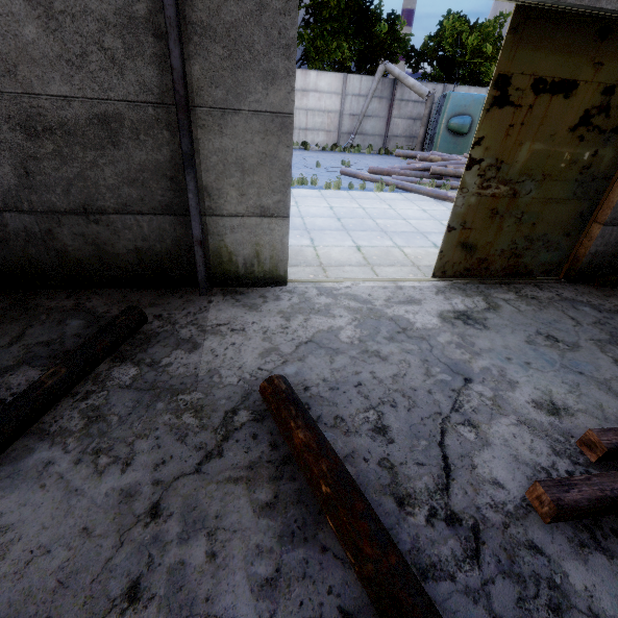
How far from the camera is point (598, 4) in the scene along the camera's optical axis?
4.11 meters

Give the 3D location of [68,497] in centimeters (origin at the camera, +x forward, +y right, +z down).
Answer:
(261, -188, 148)

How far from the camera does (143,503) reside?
2609mm

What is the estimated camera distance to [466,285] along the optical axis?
20.3 feet

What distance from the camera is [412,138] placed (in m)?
20.5

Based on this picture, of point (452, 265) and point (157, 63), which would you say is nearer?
point (157, 63)

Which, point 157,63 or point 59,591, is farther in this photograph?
point 157,63

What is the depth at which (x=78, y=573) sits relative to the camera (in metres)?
2.22

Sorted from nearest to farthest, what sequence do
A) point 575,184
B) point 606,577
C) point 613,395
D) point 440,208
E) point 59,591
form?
point 59,591 < point 606,577 < point 613,395 < point 575,184 < point 440,208

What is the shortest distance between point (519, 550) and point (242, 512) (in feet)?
7.04

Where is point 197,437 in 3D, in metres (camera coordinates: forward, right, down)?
(3.13, -1.05, 1.21)

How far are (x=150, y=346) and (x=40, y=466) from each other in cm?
162

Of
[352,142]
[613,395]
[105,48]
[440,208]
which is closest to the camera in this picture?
[105,48]

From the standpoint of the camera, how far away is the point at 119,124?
4.06 metres

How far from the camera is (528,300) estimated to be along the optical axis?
5.85m

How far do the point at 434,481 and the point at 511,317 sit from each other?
138 inches

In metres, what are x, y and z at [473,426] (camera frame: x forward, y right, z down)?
(3.46, 1.72, 1.23)

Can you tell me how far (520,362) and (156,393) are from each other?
4.51 metres

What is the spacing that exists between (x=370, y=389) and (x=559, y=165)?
16.2ft

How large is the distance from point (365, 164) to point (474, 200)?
1209 centimetres

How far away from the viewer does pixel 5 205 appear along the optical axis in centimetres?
435

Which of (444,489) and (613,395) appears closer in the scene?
(444,489)

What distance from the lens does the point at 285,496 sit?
2730 mm
